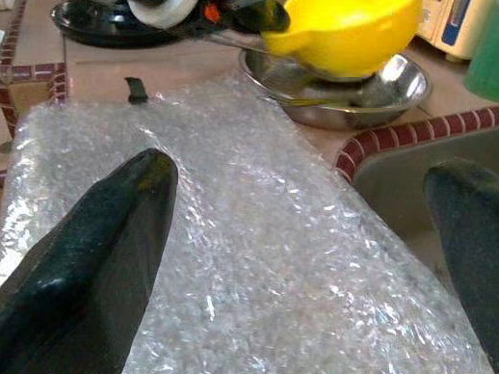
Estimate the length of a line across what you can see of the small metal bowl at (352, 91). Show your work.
Real span: about 13.2 cm
Endpoints: (263, 89), (429, 93)
Apparent span = sqrt((429 - 263)^2 + (93 - 89)^2) = 166 px
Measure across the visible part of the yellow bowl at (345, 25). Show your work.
Real span: about 11.7 cm
Endpoints: (265, 45), (421, 7)
Apparent span = sqrt((421 - 265)^2 + (45 - 7)^2) = 161 px
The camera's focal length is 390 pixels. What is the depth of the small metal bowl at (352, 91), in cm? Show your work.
Depth = focal length * real span / apparent span = 390 * 13.2 / 166 = 31.0 cm
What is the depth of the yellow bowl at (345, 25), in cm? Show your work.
Depth = focal length * real span / apparent span = 390 * 11.7 / 161 = 28.3 cm
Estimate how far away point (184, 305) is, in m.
0.150
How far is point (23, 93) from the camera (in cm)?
34.9
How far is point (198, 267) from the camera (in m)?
0.164
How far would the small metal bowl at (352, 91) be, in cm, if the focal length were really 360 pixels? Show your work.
Depth = focal length * real span / apparent span = 360 * 13.2 / 166 = 28.6 cm
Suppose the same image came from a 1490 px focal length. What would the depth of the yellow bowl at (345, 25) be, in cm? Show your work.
Depth = focal length * real span / apparent span = 1490 * 11.7 / 161 = 108.3 cm
